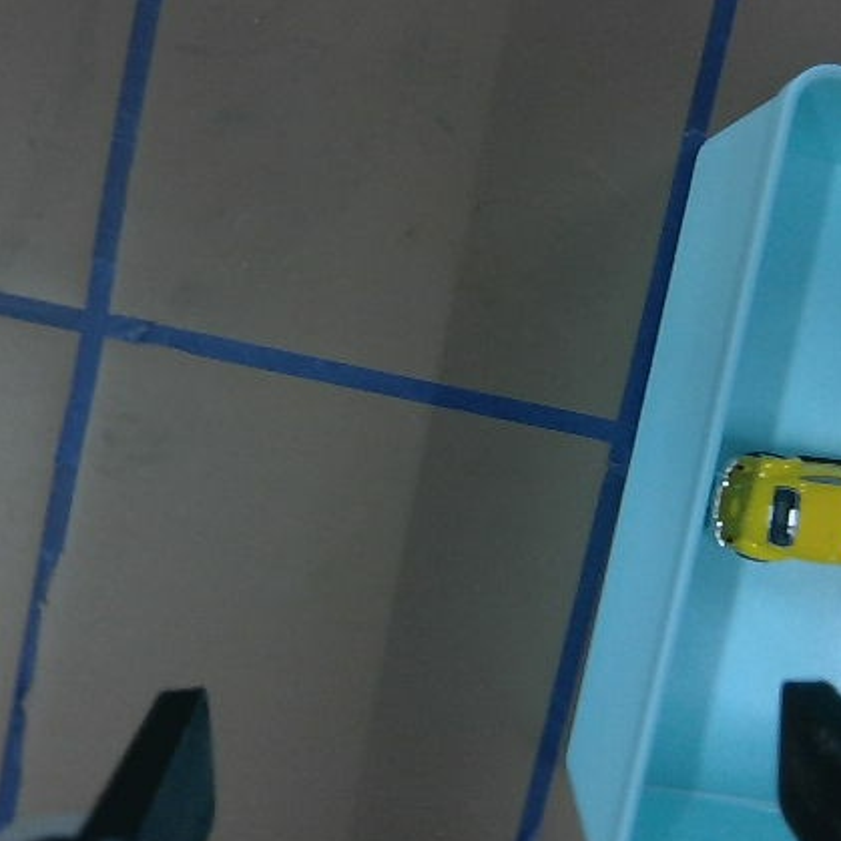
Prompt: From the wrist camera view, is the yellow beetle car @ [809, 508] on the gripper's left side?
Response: No.

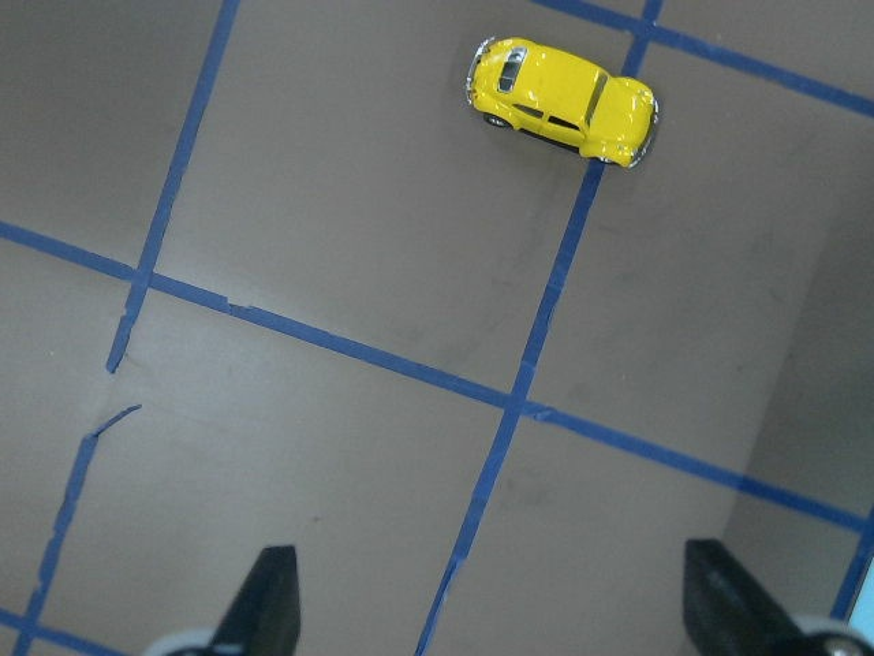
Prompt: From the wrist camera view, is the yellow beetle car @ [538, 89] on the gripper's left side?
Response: No.

